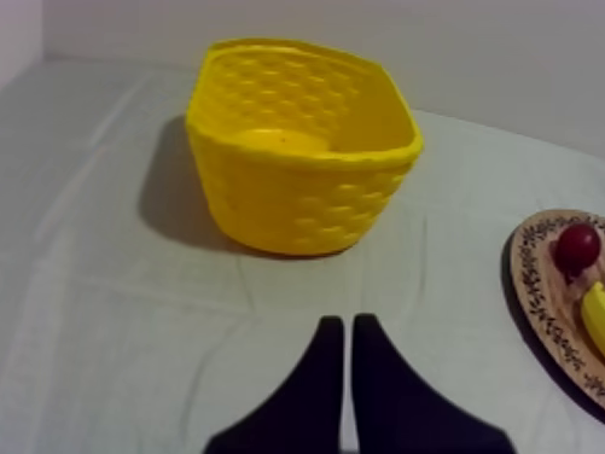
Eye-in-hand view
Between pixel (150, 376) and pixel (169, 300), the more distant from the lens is pixel (169, 300).
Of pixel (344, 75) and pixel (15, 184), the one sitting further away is pixel (344, 75).
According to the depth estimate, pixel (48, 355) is 29 cm from the camera.
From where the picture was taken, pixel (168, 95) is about 59 cm away.
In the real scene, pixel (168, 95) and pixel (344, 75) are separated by 24 cm, point to point.
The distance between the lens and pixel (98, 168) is 46 cm.
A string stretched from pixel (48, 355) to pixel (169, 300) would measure 11 cm.
